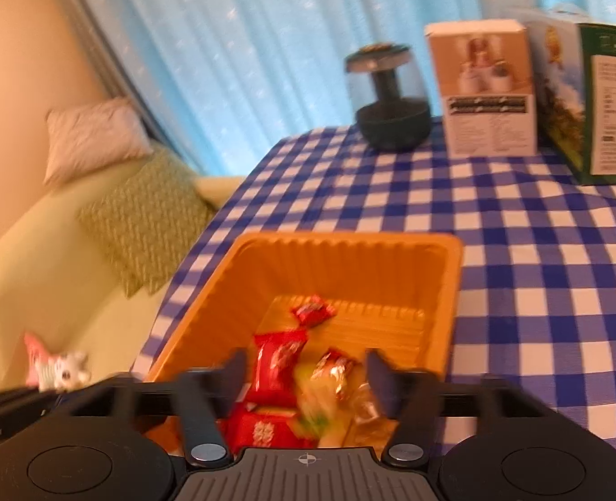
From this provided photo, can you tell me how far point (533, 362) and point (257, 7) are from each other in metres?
0.926

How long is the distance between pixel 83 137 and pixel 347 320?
1.228 meters

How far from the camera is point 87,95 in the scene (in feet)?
3.851

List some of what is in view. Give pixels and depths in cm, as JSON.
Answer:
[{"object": "small toy", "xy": [55, 366], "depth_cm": 79.6}, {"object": "yellow-green candy", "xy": [312, 402], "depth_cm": 23.2}, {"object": "orange plastic tray", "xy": [343, 242], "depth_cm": 28.0}]

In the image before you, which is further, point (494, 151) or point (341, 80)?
point (341, 80)

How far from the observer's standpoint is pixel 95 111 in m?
1.079

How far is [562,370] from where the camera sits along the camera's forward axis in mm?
186

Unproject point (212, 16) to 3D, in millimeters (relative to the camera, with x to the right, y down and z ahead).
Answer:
(-264, -664, 753)

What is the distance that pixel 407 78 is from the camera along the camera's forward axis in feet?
1.468

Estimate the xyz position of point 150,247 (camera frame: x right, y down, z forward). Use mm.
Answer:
(-526, -18, 1039)

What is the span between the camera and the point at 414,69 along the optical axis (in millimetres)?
434

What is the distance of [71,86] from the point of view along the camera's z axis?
1.103 meters

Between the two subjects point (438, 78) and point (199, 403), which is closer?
point (199, 403)

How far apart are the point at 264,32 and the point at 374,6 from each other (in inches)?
12.59

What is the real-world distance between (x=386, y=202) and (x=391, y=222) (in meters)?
0.044

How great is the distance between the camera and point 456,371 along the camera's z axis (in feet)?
0.736

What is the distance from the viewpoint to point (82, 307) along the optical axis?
1.019 m

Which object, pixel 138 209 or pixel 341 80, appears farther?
pixel 138 209
